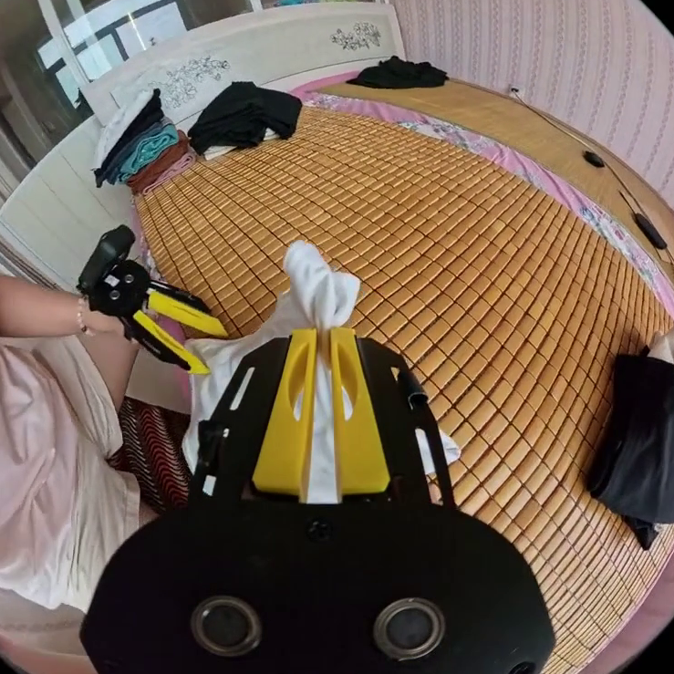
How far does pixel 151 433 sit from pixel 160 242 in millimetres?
448

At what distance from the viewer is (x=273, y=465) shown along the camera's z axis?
0.062 meters

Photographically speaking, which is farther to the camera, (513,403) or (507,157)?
(507,157)

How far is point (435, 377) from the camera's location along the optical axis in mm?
308

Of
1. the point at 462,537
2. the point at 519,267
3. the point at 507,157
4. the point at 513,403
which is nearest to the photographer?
the point at 462,537

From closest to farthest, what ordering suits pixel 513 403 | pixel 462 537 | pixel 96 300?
pixel 462 537, pixel 96 300, pixel 513 403

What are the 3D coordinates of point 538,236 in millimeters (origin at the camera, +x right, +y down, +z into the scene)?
(396, -188, 389)

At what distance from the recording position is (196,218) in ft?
1.698

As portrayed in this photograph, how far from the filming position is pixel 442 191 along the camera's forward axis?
1.512ft

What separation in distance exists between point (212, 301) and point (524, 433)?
1.643ft

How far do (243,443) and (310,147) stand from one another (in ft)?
2.564

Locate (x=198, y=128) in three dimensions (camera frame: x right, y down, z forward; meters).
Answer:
(-0.413, -0.640, 0.549)

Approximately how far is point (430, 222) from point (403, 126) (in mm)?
498

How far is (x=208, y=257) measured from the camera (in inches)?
17.68

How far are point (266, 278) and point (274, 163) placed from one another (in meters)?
0.412

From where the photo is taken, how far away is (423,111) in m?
0.690

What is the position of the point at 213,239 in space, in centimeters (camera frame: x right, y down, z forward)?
(-25.6, -20.4, 47.3)

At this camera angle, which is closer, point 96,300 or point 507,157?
point 96,300

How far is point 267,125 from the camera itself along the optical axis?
59.6 cm

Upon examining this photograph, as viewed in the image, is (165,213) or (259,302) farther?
(165,213)

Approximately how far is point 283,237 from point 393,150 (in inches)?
16.00

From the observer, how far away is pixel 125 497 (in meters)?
0.247

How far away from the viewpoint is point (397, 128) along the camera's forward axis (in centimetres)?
62.4
